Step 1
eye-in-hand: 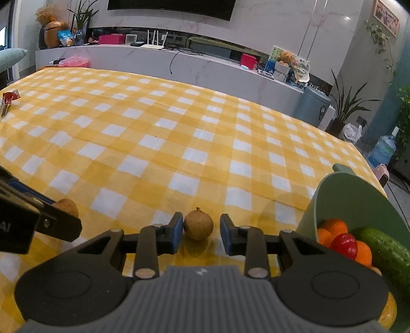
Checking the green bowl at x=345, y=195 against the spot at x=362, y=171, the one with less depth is the green bowl at x=345, y=195.
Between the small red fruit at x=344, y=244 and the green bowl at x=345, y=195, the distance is 77 mm.
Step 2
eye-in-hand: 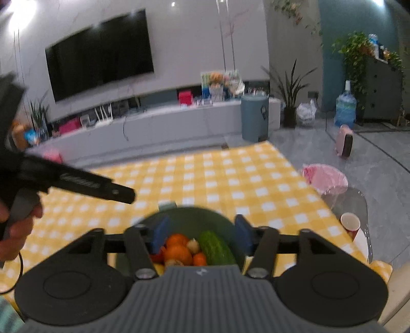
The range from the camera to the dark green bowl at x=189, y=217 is 338 mm.
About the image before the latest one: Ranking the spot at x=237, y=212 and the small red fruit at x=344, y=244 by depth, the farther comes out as the spot at x=237, y=212.
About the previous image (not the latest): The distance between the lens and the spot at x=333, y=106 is 1586 mm.
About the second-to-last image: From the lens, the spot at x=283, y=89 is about 1427 mm away.
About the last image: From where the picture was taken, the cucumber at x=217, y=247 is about 249 mm away.
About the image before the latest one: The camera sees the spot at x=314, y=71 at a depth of 1459 mm.
